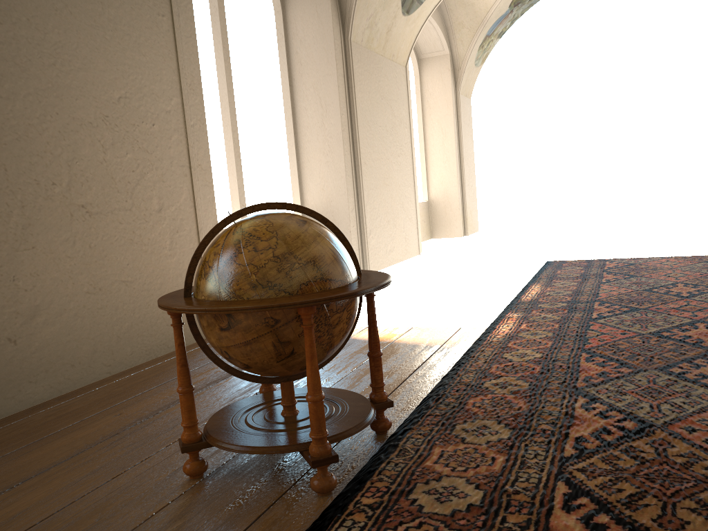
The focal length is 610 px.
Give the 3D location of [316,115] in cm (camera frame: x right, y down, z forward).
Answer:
(-66, -286, 1078)

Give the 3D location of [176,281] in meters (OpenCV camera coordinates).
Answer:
(-1.88, 0.03, 6.50)

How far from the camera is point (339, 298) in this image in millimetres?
2898

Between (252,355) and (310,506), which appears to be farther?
(252,355)

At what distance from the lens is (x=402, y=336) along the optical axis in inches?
244

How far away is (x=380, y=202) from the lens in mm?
11960

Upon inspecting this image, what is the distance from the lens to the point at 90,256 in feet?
17.9

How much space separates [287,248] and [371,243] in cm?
848

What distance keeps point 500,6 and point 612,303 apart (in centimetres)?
1239

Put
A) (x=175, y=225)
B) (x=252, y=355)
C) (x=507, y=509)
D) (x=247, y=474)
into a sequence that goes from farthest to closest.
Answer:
(x=175, y=225), (x=247, y=474), (x=252, y=355), (x=507, y=509)

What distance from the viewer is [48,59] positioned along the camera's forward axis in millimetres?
5111

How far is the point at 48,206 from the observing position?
16.7ft

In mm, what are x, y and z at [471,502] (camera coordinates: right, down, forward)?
(526, 1007, 2750)

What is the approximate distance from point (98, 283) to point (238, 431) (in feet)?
9.58

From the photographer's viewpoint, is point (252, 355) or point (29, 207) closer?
point (252, 355)

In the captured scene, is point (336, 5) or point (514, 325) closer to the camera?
point (514, 325)

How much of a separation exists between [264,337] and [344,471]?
33.8 inches

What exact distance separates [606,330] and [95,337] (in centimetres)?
464

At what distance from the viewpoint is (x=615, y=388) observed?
160 inches

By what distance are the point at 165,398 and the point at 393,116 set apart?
9.35m

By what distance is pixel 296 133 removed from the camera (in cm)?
1099

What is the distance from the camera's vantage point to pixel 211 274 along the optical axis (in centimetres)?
309

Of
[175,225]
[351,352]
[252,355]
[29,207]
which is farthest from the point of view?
[175,225]
